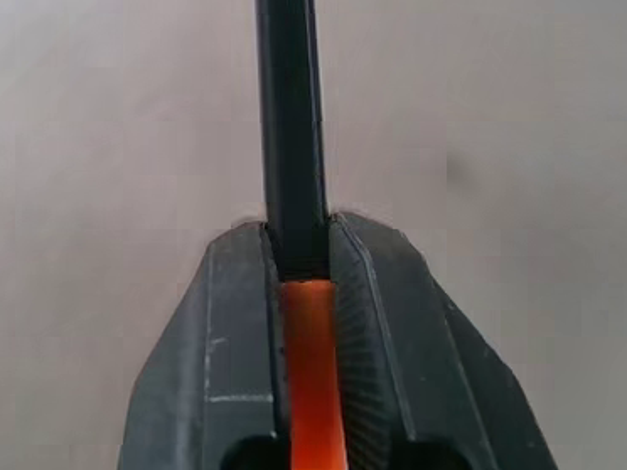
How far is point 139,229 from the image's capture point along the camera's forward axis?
121mm

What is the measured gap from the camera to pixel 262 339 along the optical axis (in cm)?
6.7

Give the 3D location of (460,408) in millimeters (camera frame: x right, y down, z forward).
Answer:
(13, 16, 64)

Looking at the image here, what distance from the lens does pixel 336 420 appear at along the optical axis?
85mm

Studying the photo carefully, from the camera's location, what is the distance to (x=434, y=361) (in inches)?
2.65

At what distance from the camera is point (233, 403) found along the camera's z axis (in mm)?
61

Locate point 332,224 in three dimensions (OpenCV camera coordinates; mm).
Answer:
(2, -1, 94)

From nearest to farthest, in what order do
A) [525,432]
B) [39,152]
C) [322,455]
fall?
[525,432], [322,455], [39,152]

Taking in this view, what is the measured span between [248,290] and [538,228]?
0.084m

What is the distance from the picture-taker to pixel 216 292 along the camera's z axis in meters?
0.072

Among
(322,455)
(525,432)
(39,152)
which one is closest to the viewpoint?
(525,432)

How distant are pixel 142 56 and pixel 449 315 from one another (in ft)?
0.308

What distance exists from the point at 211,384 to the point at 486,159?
0.098 m

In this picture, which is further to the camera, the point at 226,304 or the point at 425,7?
the point at 425,7

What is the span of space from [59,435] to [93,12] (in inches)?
3.51

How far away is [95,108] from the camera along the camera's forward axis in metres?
0.130

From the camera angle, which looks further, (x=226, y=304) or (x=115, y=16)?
(x=115, y=16)

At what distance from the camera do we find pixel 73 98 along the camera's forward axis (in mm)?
129

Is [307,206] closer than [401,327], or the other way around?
[401,327]

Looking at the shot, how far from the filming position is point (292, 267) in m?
0.093

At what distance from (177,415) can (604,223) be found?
0.110 metres

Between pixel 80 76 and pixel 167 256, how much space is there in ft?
0.145

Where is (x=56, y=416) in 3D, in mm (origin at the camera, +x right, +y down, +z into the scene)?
(-41, 29, 103)
